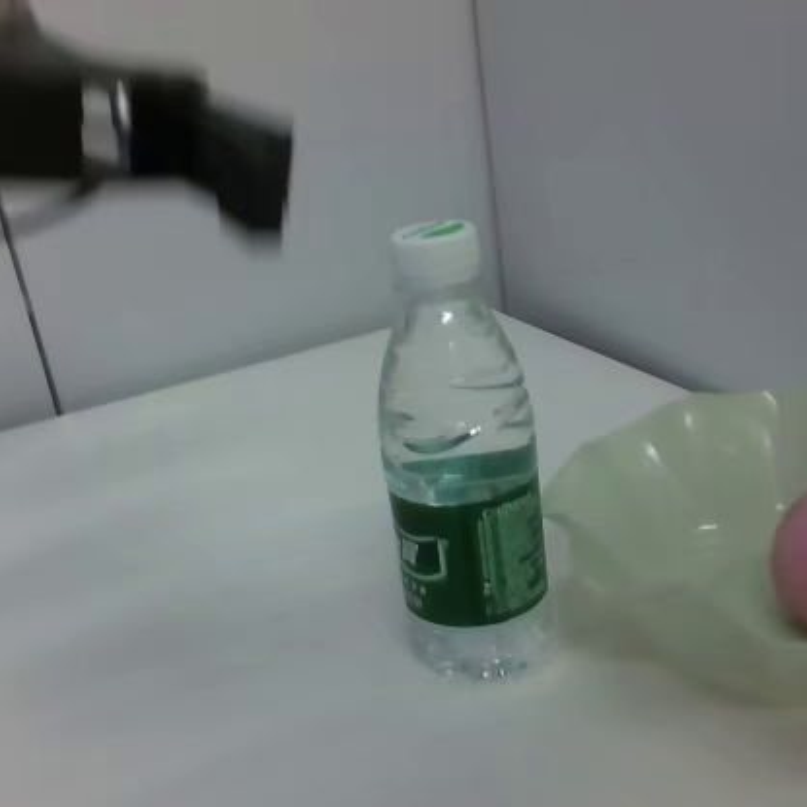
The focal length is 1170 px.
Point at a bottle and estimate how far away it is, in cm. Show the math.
Position in the image: (456, 403)
Endpoints: (439, 222), (479, 679)
Size in pixels = √((479 - 439)² + (679 - 222)²) = 459 px
Actual size ≈ 18.4 cm
Depth = focal length × actual size / size in pixels = 1170 × 18.4 / 459 = 46.9 cm
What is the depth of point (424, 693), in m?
0.477
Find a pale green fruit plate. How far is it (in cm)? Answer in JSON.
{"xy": [667, 506], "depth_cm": 54.0}
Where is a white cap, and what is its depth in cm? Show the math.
Position in the image: (438, 251)
Endpoints: (394, 260), (479, 249)
Size in pixels = √((479 - 394)² + (260 - 249)²) = 86 px
Actual size ≈ 3.0 cm
Depth = focal length × actual size / size in pixels = 1170 × 3.0 / 86 = 40.8 cm
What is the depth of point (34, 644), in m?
0.557
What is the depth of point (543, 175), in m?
0.839
